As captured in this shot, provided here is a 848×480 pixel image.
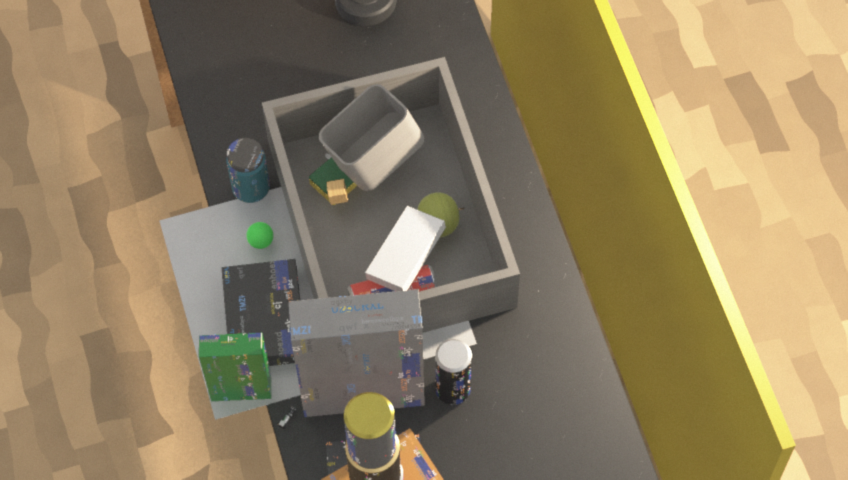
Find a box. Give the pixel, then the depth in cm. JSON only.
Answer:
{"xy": [235, 366], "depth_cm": 279.4}

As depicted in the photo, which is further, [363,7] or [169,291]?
[169,291]

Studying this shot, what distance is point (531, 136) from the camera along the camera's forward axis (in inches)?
154.54

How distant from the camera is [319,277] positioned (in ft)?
9.41

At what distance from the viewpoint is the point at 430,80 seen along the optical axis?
306.9 cm

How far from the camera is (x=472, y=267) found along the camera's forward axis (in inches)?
118.32

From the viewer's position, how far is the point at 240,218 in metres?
3.05

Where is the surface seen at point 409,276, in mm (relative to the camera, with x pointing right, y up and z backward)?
(-22, -55, -2906)

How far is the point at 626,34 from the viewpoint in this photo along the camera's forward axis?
405.5 centimetres

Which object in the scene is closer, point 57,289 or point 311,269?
point 311,269

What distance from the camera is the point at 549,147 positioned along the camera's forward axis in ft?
12.40

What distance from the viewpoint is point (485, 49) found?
3.19m

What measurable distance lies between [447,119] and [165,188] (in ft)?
3.23

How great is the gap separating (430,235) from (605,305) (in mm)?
814

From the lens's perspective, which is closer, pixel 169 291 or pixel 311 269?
pixel 311 269

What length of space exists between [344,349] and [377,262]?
268mm

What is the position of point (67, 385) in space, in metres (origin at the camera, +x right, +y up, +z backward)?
(-0.689, -0.281, -3.701)

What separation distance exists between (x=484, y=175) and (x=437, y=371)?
0.33m
